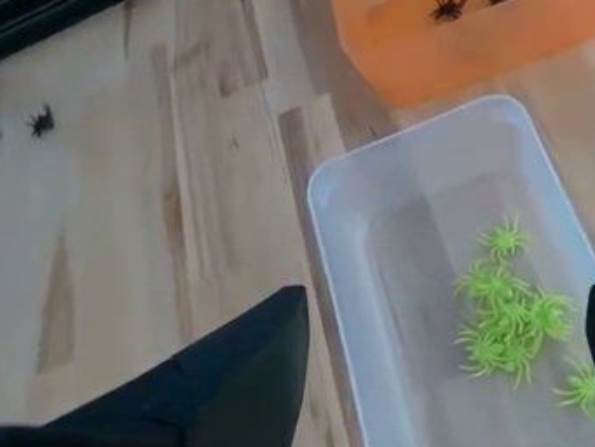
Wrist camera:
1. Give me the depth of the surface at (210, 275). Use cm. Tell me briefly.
The depth is 40.9 centimetres.
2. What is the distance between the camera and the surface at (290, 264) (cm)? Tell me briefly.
The camera is 38.4 centimetres from the surface at (290, 264).
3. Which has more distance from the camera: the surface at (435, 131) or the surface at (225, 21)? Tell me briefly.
The surface at (225, 21), I'd say.
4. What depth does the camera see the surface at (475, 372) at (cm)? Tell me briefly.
30.1 centimetres, roughly.
